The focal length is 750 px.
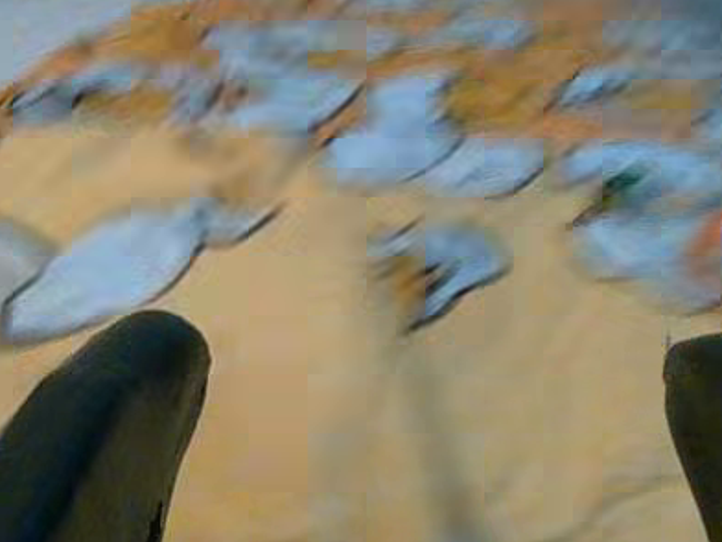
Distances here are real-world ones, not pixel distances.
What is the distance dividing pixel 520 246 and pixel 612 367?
0.124 metres

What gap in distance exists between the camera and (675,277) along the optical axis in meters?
0.453

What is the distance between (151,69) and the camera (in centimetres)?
81.7

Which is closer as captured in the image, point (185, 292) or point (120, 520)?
point (120, 520)

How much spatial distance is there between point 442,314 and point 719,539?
0.334 m

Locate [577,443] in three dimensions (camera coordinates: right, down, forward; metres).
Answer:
(0.102, 0.081, 0.350)

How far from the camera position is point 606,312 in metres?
0.432

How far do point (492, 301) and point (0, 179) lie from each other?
342 millimetres

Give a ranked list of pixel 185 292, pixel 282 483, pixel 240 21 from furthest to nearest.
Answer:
pixel 240 21, pixel 185 292, pixel 282 483

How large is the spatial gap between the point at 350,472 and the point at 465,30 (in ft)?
2.750

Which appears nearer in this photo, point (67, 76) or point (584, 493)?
point (584, 493)

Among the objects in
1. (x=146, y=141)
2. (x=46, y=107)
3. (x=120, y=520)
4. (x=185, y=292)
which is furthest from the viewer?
(x=46, y=107)

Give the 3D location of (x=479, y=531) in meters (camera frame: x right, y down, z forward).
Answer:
(0.050, 0.110, 0.314)

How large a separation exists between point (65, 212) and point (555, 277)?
301mm

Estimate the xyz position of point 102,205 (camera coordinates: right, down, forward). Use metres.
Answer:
(-0.158, -0.040, 0.462)

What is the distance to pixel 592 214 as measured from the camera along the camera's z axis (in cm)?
52.8

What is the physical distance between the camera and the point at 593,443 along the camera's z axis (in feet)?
1.150

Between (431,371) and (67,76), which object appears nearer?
(431,371)

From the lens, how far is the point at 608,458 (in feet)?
1.129

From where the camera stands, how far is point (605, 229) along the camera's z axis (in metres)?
0.511

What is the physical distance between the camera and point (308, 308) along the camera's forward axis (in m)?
0.348

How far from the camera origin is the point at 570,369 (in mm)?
391
